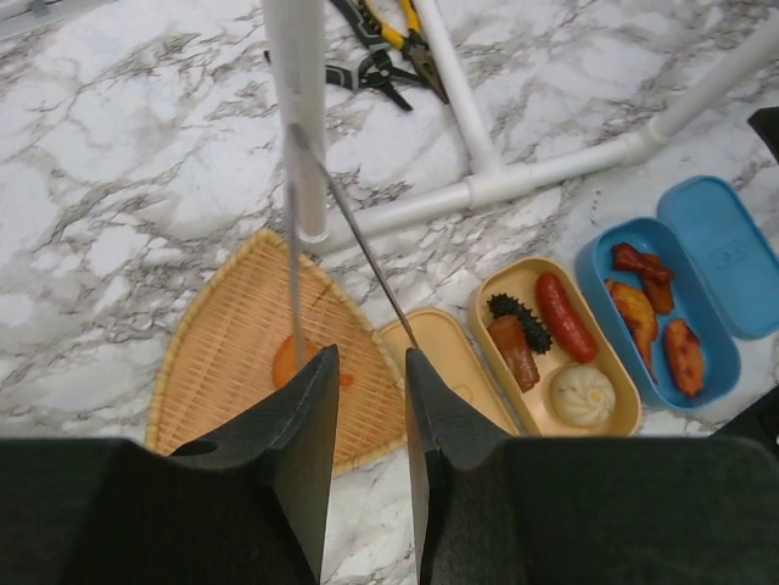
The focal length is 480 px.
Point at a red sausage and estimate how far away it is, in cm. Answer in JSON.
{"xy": [561, 319], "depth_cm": 45.7}
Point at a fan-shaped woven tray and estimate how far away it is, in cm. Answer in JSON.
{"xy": [214, 371], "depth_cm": 42.6}
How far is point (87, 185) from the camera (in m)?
0.455
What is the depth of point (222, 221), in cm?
46.5
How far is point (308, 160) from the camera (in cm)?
28.9
